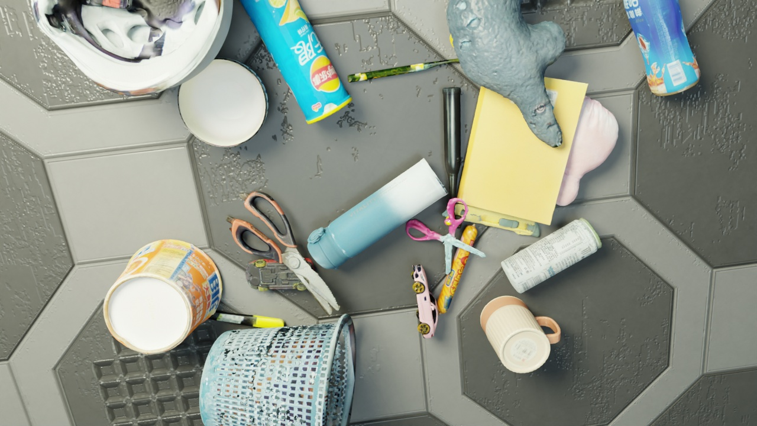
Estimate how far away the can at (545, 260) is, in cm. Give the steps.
Edges: (508, 279), (595, 230)
True size parallel to the image plane: about 15.7 cm
Apparent size = sqrt((595 - 508)^2 + (279 - 230)^2) = 100 px
Focal length: about 540 px
Distance = focal length * true size / apparent size = 540 * 15.7 / 100 = 84.8 cm
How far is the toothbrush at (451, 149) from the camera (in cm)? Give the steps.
Edges: (451, 86), (454, 197)
True size parallel to the image plane: about 16.4 cm
Apparent size = sqrt((454 - 451)^2 + (197 - 86)^2) = 111 px
Distance = focal length * true size / apparent size = 540 * 16.4 / 111 = 79.8 cm
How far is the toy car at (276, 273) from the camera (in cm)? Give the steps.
Edges: (246, 278), (299, 278)
True size parallel to the image plane: about 8.2 cm
Apparent size = 299 - 246 = 53 px
Distance = focal length * true size / apparent size = 540 * 8.2 / 53 = 83.5 cm
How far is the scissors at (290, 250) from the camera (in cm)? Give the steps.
Edges: (254, 191), (328, 315)
True size parallel to the image plane: about 21.4 cm
Apparent size = sqrt((328 - 254)^2 + (315 - 191)^2) = 144 px
Distance = focal length * true size / apparent size = 540 * 21.4 / 144 = 80.2 cm
